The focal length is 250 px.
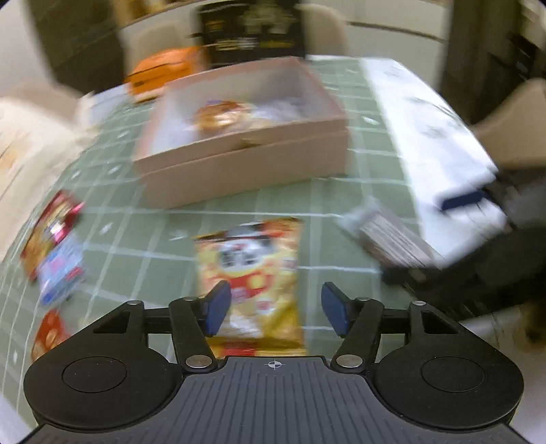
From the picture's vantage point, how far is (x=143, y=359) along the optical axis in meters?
0.057

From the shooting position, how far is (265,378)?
0.055 meters

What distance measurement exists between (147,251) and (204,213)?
66 mm

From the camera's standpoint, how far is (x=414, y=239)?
0.197 metres

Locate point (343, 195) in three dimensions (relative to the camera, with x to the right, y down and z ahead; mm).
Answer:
(66, -29, 234)

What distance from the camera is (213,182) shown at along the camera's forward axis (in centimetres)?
23.3

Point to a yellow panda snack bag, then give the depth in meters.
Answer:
[252,266], 0.171 meters

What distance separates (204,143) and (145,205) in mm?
110

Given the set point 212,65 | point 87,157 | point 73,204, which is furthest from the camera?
point 212,65

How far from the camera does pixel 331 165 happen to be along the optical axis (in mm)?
241

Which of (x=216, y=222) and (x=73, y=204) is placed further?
(x=73, y=204)

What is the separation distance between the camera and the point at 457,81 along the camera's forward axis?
1898 millimetres

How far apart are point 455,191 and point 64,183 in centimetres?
55.1

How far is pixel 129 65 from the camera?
39.48 inches

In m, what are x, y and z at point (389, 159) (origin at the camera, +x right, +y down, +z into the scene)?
(0.130, -0.074, 0.259)

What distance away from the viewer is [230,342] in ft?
0.496

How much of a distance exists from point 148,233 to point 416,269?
0.236m

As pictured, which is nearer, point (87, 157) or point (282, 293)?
point (282, 293)
